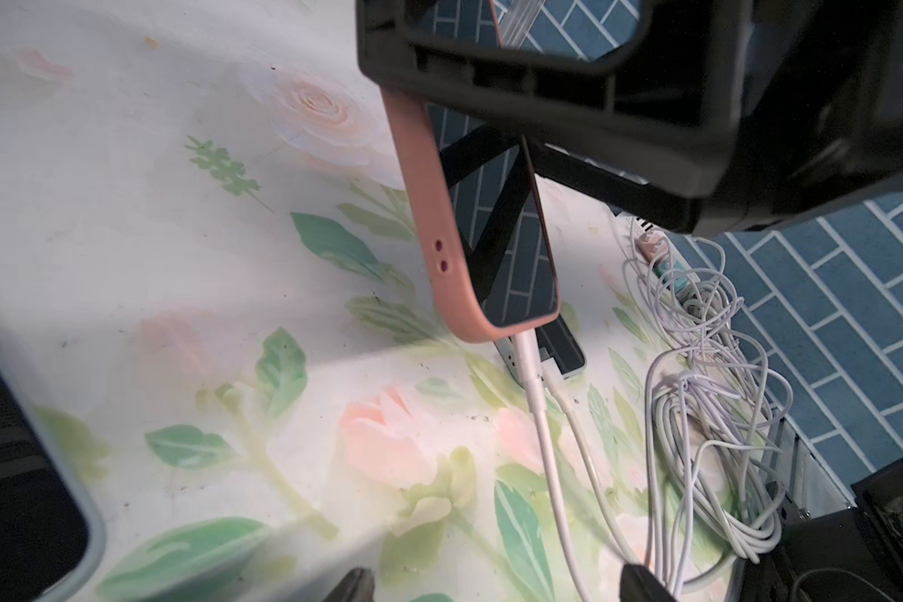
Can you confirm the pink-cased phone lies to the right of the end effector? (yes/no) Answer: No
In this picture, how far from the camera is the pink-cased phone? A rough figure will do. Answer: 9 cm
